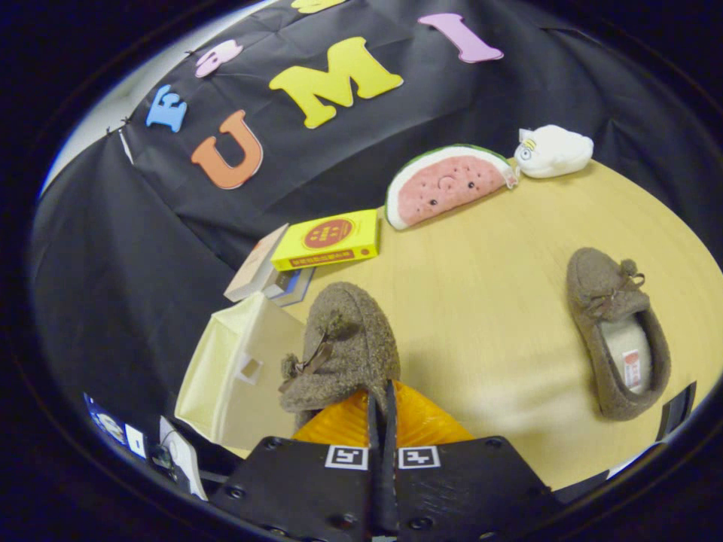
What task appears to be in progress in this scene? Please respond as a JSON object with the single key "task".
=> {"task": "picking up or placing a brown shoe with the gripper"}
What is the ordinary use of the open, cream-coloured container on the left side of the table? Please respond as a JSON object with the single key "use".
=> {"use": "storing items"}
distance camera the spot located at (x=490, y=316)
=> It's about 276 millimeters away.
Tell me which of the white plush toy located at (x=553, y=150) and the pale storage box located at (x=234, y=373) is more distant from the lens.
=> Probably the white plush toy.
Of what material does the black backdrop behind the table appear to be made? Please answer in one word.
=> Fabric
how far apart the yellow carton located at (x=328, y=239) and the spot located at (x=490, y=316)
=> Roughly 420 millimeters.
